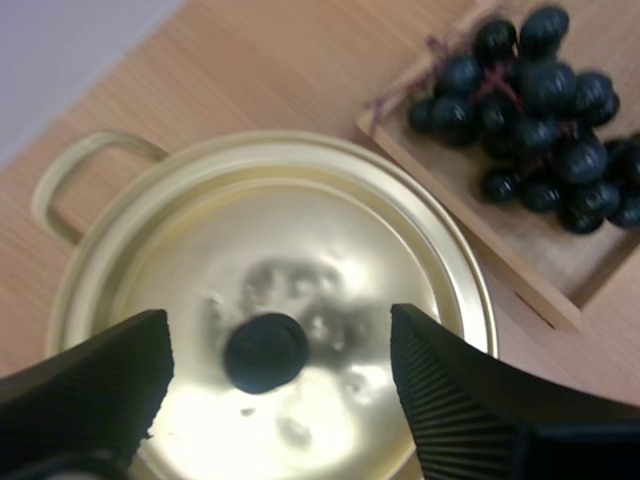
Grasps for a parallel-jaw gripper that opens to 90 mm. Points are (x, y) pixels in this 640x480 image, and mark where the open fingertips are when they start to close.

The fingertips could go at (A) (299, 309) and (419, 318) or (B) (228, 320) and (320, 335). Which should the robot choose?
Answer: B

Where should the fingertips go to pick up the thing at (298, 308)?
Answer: [[211, 325], [330, 327]]

